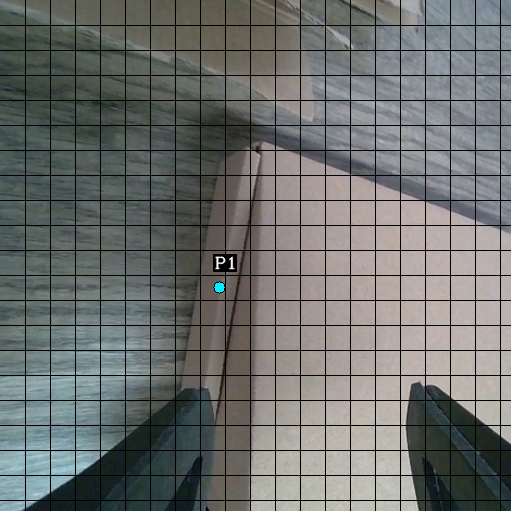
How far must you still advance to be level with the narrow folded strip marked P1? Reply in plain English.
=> The along-axis distance from the fingertips to the narrow folded strip marked P1 works out to 0.058m.
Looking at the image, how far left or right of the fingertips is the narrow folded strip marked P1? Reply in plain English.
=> The lateral shift required before the jaws line up with the narrow folded strip marked P1 is 0.032m left.
